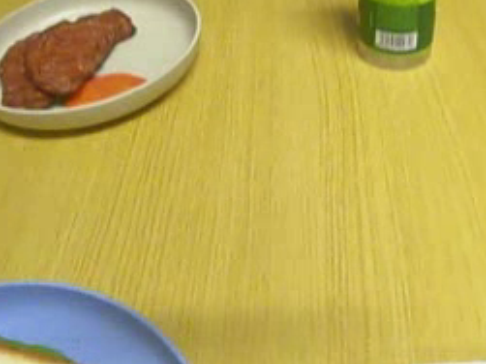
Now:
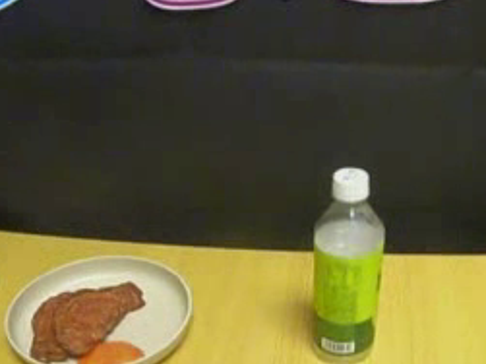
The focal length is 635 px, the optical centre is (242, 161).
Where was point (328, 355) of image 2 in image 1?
[383, 56]
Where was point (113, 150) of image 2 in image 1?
out of view
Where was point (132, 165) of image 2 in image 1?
out of view
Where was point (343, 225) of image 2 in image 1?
out of view
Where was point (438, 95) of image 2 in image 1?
out of view
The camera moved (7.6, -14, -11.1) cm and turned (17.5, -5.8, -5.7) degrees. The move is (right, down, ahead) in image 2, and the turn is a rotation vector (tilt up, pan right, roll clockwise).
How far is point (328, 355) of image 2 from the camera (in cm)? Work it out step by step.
Match in image 1: (383, 56)
Lens distortion: too large to triangulate
Depth ~ 57.8 cm
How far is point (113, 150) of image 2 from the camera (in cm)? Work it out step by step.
Match in image 1: out of view, so can't triangulate
Depth ~ 82.4 cm
